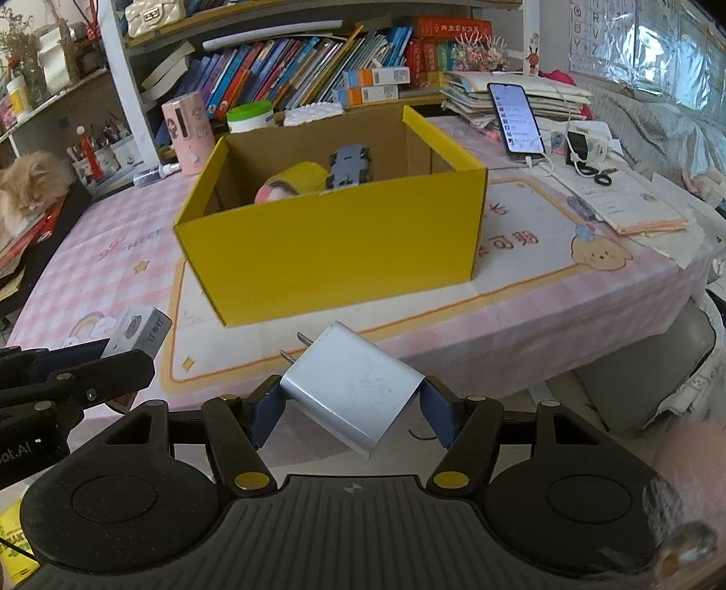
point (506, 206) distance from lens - 407 millimeters
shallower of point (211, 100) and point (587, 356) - Point (587, 356)
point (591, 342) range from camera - 350 millimeters
